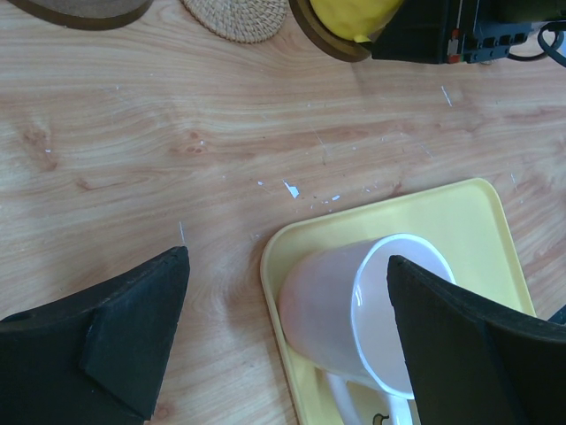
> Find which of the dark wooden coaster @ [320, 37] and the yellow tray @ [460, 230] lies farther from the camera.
yellow tray
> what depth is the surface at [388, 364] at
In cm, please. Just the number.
21.4
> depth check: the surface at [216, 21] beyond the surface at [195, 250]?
Yes
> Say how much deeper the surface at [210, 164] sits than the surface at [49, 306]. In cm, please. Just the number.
16.2
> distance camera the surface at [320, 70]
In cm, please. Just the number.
31.2
